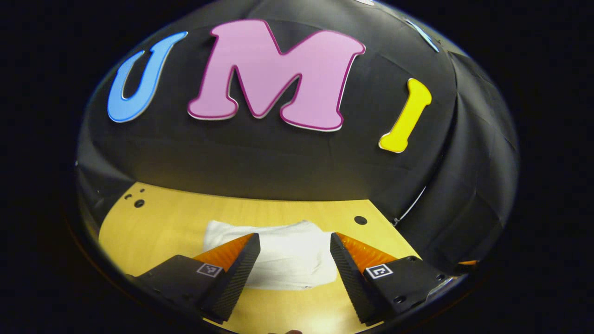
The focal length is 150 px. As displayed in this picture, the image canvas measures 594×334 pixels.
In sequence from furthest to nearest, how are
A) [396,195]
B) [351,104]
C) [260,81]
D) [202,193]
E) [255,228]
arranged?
[396,195] → [202,193] → [255,228] → [351,104] → [260,81]

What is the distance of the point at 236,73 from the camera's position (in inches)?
8.55

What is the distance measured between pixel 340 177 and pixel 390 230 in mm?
330

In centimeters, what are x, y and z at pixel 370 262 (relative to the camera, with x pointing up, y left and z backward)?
(-7.4, -5.2, -7.4)

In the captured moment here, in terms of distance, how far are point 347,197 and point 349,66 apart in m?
0.517

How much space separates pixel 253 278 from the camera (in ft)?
0.766

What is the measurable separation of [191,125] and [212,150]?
0.319 feet

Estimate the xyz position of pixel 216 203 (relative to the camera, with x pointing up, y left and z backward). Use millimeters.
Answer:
(-140, 282, -458)

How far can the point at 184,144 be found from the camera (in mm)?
308

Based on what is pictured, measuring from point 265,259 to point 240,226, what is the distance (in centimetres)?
14.6

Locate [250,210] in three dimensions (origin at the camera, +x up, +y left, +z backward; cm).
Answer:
(-15.8, 15.5, -46.6)

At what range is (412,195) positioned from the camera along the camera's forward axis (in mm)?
595

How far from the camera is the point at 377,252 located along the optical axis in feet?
0.287

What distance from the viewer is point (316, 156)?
39.1cm

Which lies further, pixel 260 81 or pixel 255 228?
pixel 255 228

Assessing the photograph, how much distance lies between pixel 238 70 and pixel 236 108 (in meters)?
0.094

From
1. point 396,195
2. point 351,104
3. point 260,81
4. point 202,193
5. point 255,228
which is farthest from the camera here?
point 396,195

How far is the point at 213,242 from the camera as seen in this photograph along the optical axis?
11.99 inches

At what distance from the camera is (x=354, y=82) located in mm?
255

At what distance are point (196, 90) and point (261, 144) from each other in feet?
0.714

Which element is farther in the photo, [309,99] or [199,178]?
[199,178]

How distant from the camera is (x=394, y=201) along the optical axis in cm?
61.0

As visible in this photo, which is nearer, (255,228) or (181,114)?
(181,114)
